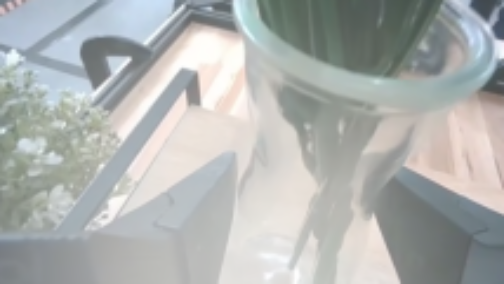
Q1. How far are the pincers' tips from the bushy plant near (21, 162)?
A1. Roughly 13.7 centimetres

